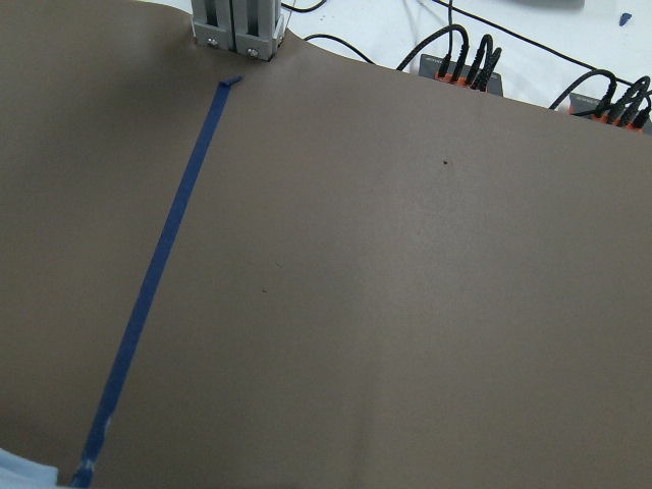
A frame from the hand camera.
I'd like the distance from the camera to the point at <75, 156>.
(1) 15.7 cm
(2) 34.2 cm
(2)
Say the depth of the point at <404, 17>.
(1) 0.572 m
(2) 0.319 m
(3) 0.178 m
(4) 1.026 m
(1)
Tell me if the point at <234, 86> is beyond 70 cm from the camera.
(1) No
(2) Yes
(1)
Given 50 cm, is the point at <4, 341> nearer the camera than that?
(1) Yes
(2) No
(1)
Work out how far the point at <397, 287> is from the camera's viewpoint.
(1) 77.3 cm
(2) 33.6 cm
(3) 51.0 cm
(2)
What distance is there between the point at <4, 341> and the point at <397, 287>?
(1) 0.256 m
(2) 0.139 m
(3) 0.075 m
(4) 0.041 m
(1)
